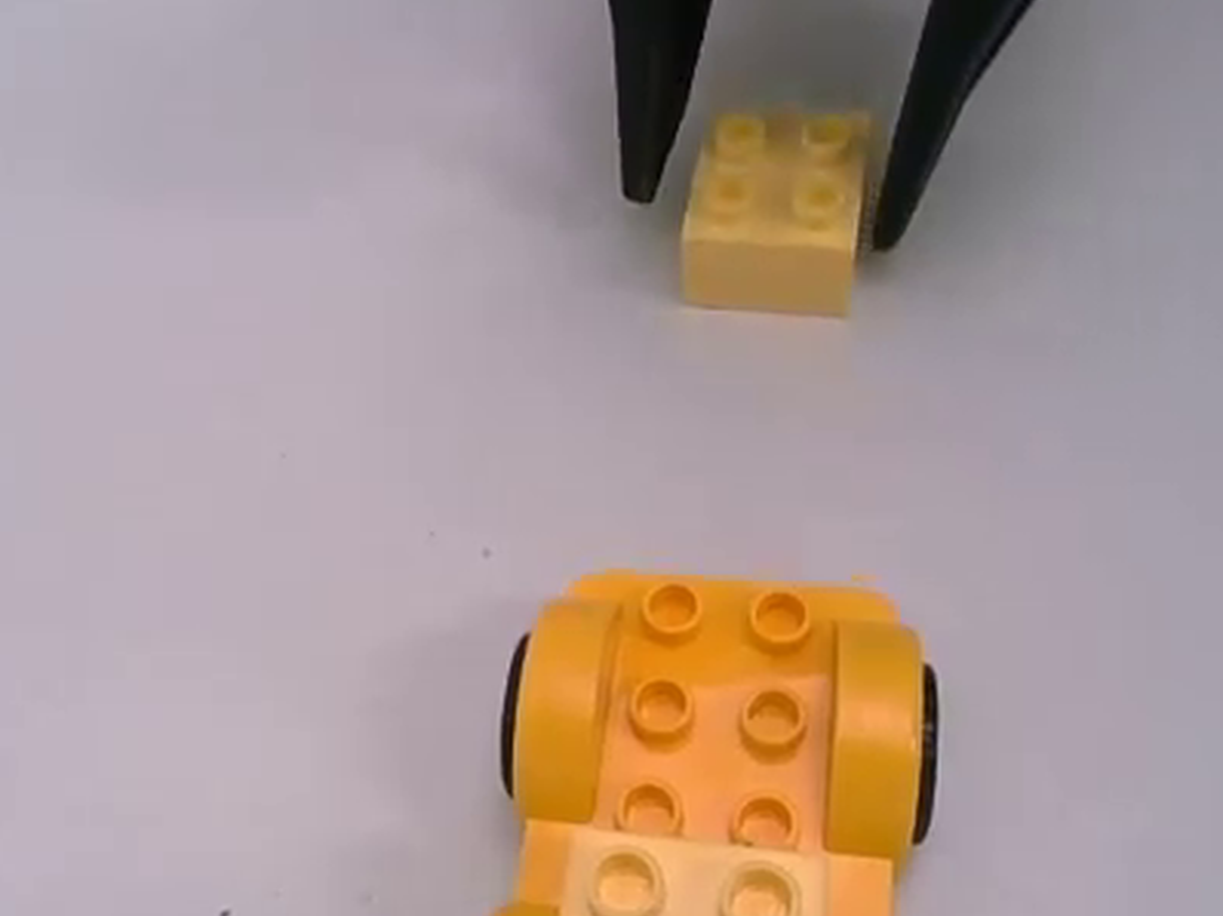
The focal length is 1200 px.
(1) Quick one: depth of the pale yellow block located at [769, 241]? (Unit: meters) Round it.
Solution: 0.22 m.
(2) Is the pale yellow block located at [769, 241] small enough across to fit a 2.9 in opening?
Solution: Yes.
